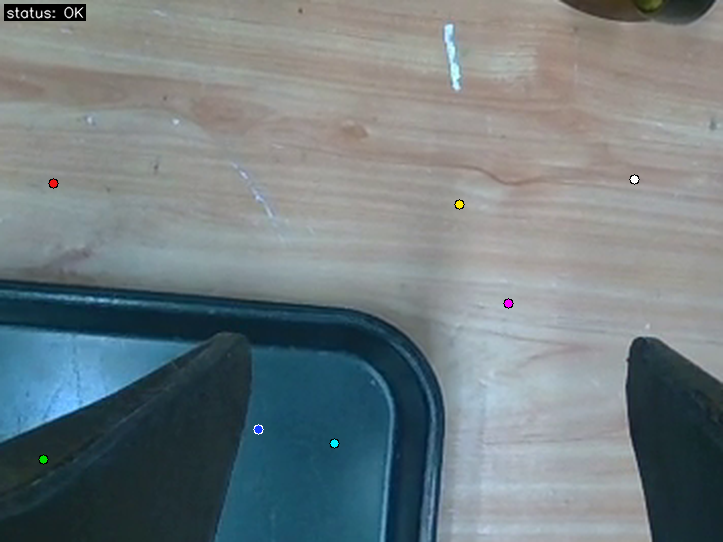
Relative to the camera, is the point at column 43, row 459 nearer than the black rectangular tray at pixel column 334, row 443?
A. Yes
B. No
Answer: A
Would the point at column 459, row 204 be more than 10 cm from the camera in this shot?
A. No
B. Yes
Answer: B
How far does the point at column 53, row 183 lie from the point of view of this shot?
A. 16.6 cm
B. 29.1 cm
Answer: B
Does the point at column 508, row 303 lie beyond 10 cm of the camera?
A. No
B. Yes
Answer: B
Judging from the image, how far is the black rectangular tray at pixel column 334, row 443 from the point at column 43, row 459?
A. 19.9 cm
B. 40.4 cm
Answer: A
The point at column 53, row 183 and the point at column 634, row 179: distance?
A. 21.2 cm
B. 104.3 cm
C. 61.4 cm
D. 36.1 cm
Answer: A
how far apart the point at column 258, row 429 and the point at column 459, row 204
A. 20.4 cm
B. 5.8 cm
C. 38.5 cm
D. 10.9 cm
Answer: D
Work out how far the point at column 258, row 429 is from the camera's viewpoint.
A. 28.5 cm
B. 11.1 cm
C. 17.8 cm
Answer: A
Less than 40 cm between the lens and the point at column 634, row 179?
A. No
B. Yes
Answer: B
